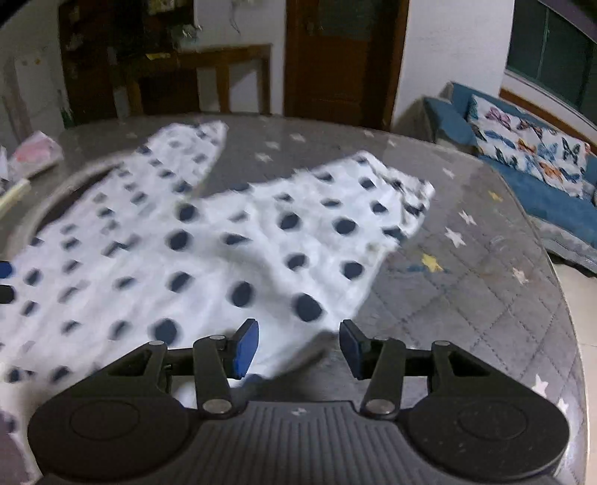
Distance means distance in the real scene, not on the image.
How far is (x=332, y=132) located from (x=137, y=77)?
1649 millimetres

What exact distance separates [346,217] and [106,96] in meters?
3.728

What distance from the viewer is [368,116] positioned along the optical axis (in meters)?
2.009

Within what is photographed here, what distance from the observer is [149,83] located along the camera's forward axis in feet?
6.579

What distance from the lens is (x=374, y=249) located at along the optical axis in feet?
0.764

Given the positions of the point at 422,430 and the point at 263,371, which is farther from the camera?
the point at 263,371

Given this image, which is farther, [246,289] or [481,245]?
[481,245]

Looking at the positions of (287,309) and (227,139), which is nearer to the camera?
(287,309)

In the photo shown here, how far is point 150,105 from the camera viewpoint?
7.144 ft

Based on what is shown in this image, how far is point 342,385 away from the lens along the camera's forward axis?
0.157 metres

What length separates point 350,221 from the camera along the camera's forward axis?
252mm

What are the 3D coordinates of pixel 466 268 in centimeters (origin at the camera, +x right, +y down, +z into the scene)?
(16.3, 1.0, 23.0)

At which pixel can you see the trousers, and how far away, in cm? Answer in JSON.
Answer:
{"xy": [224, 254], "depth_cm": 22.0}

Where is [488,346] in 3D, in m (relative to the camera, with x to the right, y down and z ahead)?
(0.151, 0.069, 0.173)

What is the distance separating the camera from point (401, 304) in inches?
7.93

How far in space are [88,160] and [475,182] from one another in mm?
676

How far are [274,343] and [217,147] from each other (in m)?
0.315

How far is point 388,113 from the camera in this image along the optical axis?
177.2 centimetres
